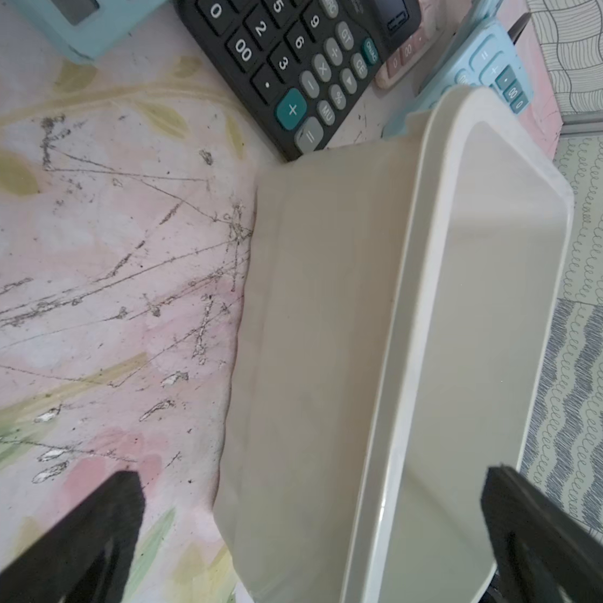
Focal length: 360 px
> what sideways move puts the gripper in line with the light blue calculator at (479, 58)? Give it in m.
right by 0.130 metres
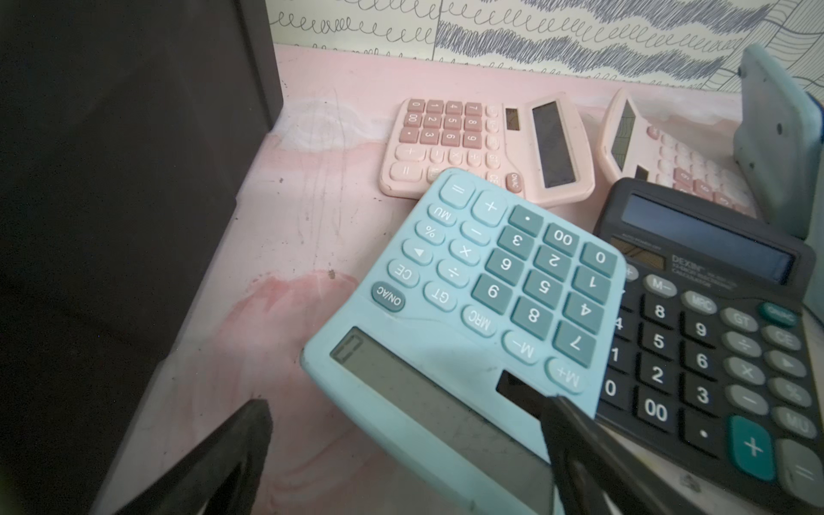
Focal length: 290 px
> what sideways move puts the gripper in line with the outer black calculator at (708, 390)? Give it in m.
right by 0.153 metres
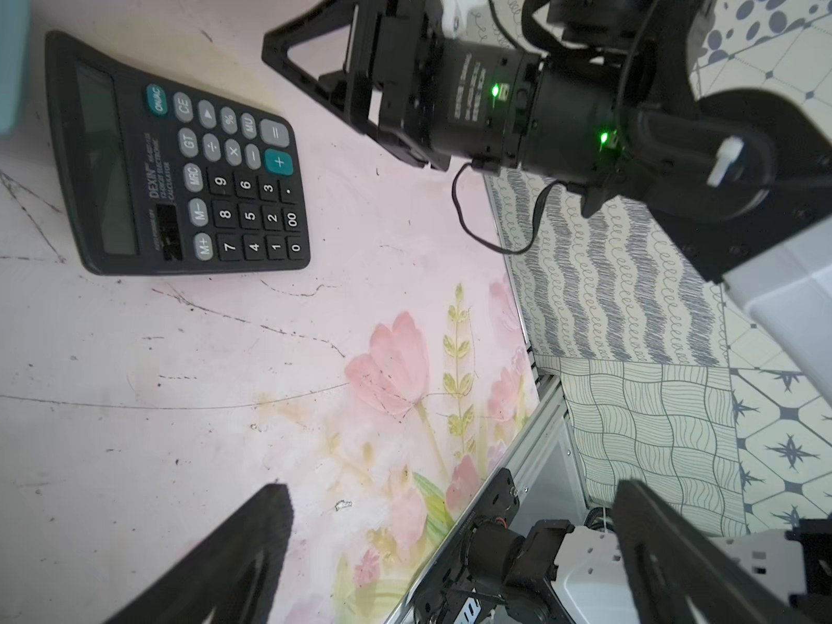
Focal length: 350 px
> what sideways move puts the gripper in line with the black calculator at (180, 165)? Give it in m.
left by 0.180 metres
